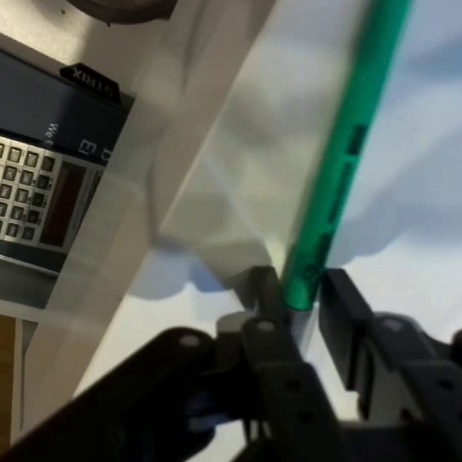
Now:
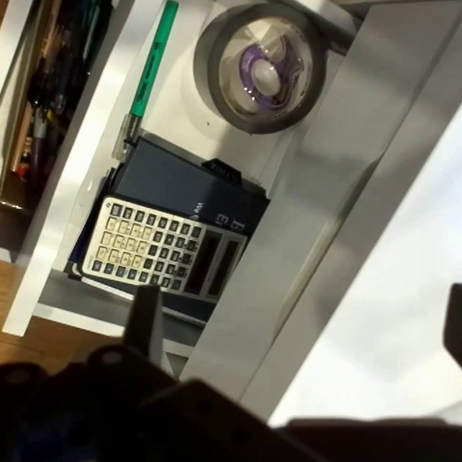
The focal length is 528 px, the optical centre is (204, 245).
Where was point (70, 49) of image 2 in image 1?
out of view
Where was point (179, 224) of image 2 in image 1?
[22, 152]
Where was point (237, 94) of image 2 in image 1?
out of view
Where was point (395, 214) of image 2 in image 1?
[211, 134]
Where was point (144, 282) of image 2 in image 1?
out of view
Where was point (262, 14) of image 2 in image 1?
out of view
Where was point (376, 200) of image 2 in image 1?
[199, 110]
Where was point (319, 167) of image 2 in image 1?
[172, 67]
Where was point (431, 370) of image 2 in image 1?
hidden
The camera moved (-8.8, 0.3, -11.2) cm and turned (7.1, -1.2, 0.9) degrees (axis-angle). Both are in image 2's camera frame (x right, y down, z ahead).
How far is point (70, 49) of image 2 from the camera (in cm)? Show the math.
Same point in image 1: out of view, so can't triangulate
Depth by eye ~ 49.7 cm
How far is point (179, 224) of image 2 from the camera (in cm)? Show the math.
Same point in image 1: (22, 152)
Lens distortion: small
Corrected for the turn = (22, 152) rotated by (-7.1, 1.2, -0.9) degrees = (36, 221)
Disparity in x = 36 - 179 = -143 px
Pixels from centre = 36 - 204 = -168 px
Depth = (focal length * move right - pixels from centre * move ahead) / disparity = (528 * (-8.8) - (-168) * (-11.2)) / (-143) = (-4646.4 - 1881.6) / (-143) = -6528 / (-143) = 45.7 cm
